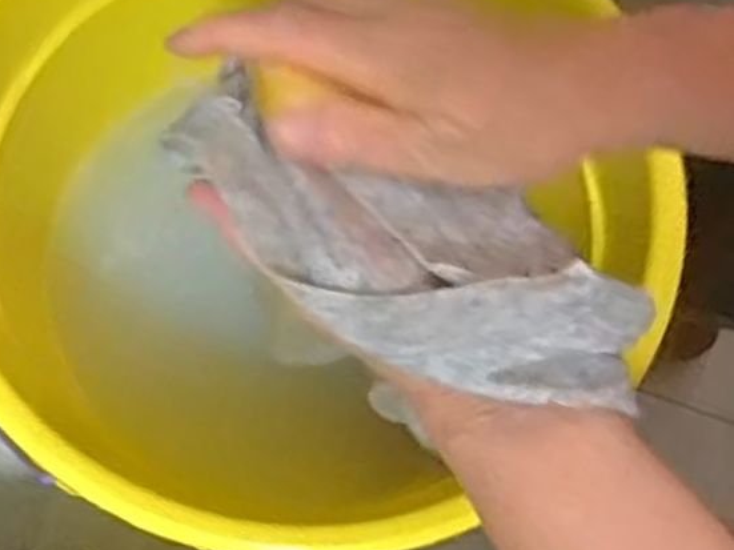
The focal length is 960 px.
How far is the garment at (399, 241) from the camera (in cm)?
31.6
